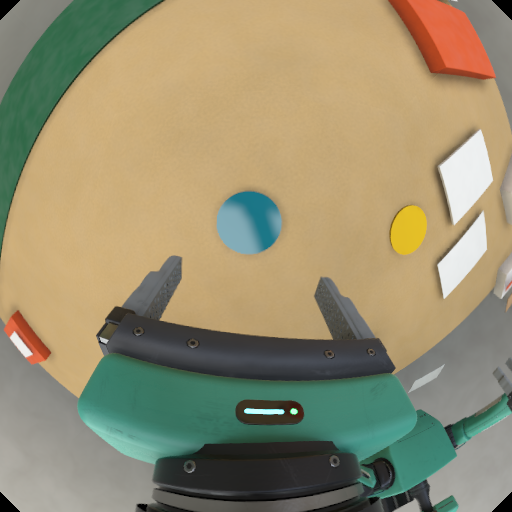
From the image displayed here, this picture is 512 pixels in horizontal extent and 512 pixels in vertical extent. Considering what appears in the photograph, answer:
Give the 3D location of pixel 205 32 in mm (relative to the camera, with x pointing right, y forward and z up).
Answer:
(-79, 186, 351)

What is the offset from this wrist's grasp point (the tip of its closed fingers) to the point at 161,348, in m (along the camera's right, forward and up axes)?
(-0.028, -0.104, -0.013)

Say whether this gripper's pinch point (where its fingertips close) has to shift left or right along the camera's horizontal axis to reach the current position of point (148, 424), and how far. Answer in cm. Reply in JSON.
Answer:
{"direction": "left", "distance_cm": 2.3}

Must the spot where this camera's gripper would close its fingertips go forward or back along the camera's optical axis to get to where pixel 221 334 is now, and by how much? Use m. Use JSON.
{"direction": "back", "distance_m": 0.091}

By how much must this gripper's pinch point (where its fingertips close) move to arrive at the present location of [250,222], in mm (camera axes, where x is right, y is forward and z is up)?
(-5, 151, 68)

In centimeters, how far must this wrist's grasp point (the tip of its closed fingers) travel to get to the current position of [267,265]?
18.7

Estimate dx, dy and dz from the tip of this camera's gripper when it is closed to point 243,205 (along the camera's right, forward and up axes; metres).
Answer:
(-0.015, 0.140, 0.092)

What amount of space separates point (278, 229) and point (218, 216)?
0.307 feet

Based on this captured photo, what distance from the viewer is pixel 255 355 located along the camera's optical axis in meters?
0.066

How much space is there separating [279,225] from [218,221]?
93mm

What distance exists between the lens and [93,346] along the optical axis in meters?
0.444

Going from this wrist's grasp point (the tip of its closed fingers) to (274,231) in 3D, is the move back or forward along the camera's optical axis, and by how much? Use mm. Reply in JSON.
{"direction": "forward", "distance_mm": 157}

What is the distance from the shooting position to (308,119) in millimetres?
257

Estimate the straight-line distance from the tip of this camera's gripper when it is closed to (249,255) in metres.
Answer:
0.179

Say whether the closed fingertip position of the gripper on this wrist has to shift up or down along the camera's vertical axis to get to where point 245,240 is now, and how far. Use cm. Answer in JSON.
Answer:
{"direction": "up", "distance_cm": 4.2}

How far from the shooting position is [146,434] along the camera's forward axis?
0.033 meters

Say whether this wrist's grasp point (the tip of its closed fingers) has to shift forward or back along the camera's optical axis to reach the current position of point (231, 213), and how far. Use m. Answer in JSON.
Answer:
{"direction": "forward", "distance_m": 0.144}

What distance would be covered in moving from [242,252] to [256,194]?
0.094 metres

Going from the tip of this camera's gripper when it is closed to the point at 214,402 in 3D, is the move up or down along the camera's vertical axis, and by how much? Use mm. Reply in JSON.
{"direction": "down", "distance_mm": 22}

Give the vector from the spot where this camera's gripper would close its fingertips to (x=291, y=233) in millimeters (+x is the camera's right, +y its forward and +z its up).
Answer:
(60, 164, 53)
